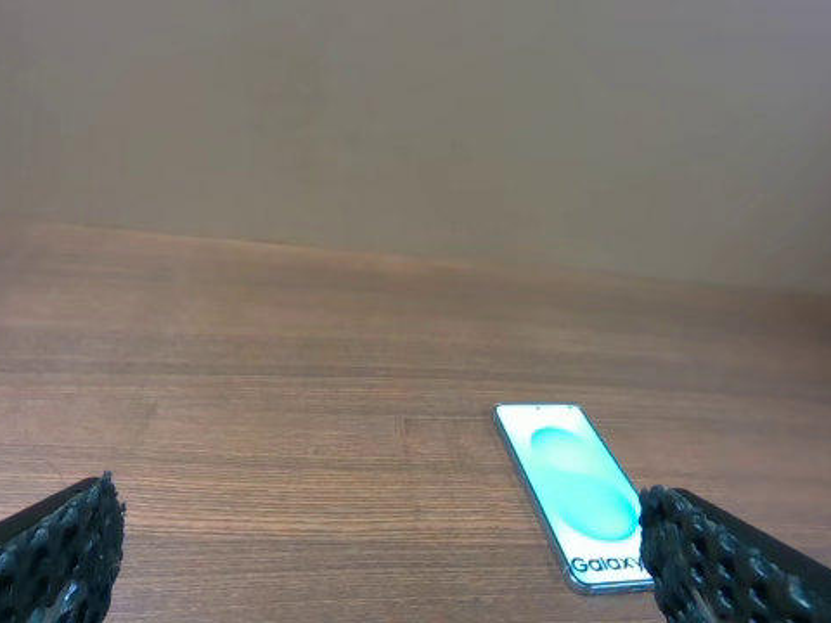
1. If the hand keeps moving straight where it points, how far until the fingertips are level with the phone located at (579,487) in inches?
7.6 inches
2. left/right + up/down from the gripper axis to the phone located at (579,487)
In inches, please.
4.5 inches right, then 7.0 inches down
